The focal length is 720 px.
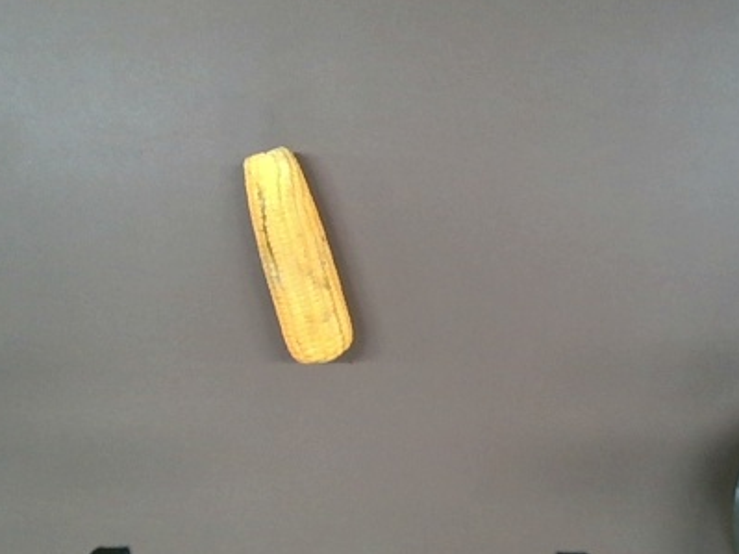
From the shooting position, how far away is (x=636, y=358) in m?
0.535

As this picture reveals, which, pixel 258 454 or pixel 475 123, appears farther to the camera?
pixel 258 454

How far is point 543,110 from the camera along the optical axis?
521mm

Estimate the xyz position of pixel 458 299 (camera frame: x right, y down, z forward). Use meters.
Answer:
(0.067, 0.017, 0.540)

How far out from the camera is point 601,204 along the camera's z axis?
1.722ft

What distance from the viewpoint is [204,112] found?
539mm

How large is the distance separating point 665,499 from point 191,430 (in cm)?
37.7

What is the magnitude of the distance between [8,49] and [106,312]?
0.207 m

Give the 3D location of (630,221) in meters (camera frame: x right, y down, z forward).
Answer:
(0.193, -0.041, 0.524)

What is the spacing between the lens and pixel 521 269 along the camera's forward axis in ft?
1.752

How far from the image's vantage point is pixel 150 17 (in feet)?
1.755

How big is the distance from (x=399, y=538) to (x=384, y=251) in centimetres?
22.9

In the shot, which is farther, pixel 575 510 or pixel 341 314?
pixel 575 510

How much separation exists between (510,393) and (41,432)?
373 millimetres

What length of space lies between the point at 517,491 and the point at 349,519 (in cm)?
13.6

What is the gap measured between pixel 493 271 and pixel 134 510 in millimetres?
345

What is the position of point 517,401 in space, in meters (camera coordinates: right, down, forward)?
(0.114, 0.096, 0.545)

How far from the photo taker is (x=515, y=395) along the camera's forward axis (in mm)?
544

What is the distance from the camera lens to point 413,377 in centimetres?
54.9

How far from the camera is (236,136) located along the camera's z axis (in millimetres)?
540
